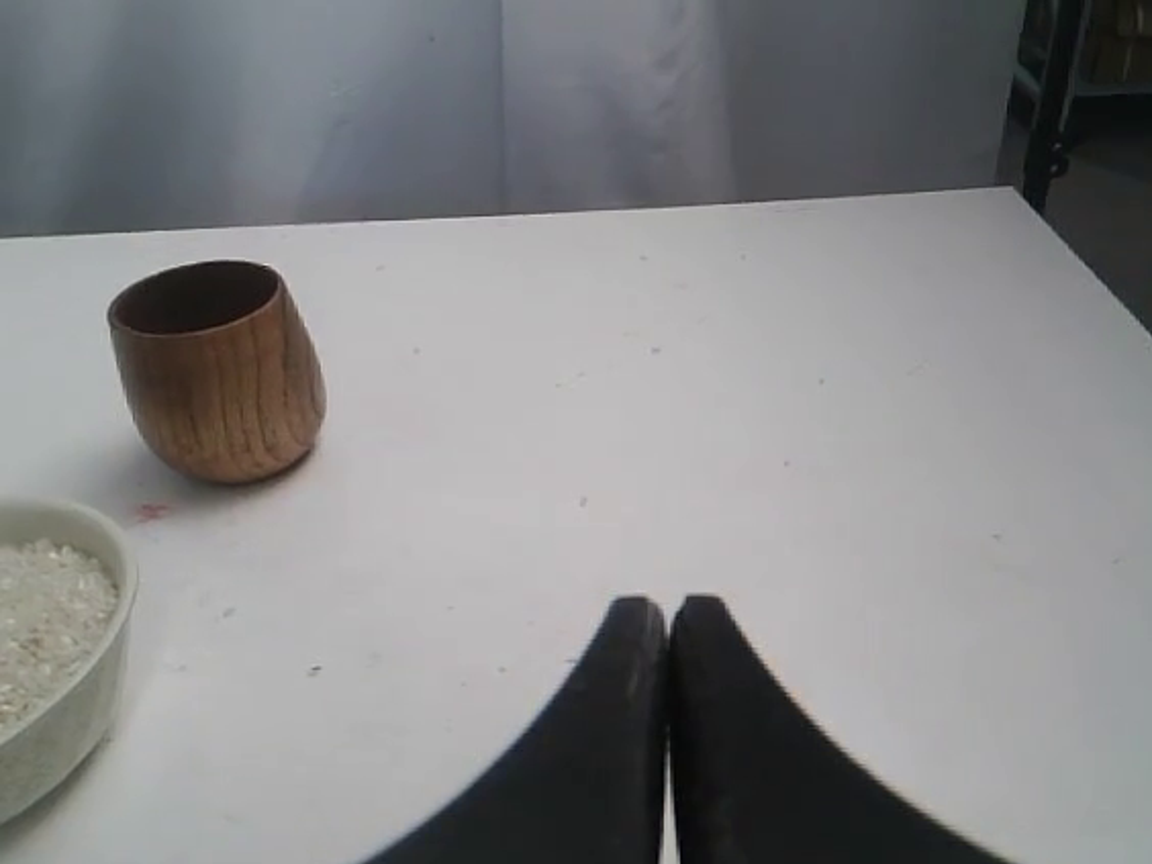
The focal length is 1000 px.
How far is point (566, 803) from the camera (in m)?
0.074
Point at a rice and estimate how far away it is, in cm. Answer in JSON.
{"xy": [56, 591], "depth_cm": 33.1}
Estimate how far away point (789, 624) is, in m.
0.381
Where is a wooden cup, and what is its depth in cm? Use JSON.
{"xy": [219, 372], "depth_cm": 41.0}
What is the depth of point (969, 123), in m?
0.906
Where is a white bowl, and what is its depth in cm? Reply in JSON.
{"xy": [56, 736], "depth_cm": 29.9}
